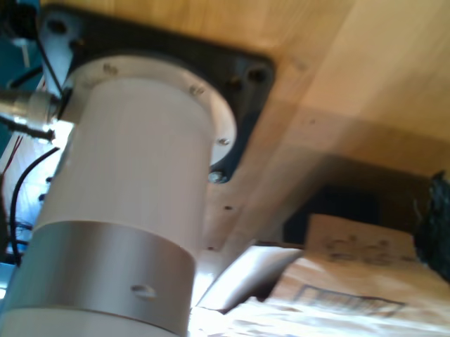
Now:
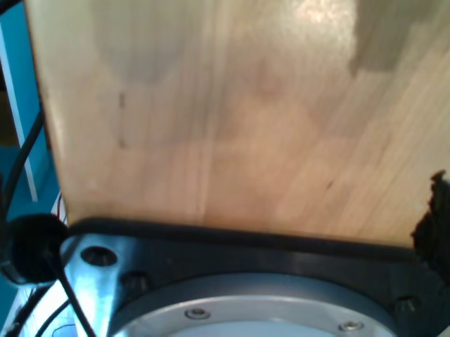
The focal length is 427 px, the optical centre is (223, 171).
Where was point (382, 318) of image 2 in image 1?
[213, 86]
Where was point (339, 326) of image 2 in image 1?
[190, 88]
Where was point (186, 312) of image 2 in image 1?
[104, 66]
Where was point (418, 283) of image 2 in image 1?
[236, 69]
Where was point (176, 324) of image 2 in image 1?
[99, 75]
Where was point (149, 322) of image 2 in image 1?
[85, 72]
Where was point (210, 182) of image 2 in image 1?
out of view
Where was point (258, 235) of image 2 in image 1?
[145, 26]
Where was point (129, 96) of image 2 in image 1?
out of view
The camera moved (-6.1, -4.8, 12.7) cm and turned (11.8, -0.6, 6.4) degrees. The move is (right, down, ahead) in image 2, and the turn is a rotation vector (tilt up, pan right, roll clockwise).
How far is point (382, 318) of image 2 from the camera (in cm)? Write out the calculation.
In image 1: (213, 86)
Lens distortion: small
With the camera's turn undone = (213, 86) rotated by (-11.8, 0.6, -6.4) degrees = (213, 176)
Disparity in x = 213 - 382 = -169 px
Pixels from centre = 213 - 223 = -10 px
Depth = (focal length * move right - pixels from centre * move ahead) / disparity = (427 * (-6.1) - (-10) * 12.7) / (-169) = (-2604.7 - (-127)) / (-169) = -2477.7 / (-169) = 14.7 cm
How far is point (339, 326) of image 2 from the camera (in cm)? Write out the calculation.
In image 1: (190, 88)
Lens distortion: small
With the camera's turn undone = (190, 88) rotated by (-11.8, 0.6, -6.4) degrees = (191, 181)
Disparity in x = 191 - 339 = -148 px
Pixels from centre = 191 - 223 = -32 px
Depth = (focal length * move right - pixels from centre * move ahead) / disparity = (427 * (-6.1) - (-32) * 12.7) / (-148) = (-2604.7 - (-406.4)) / (-148) = -2198.3 / (-148) = 14.9 cm
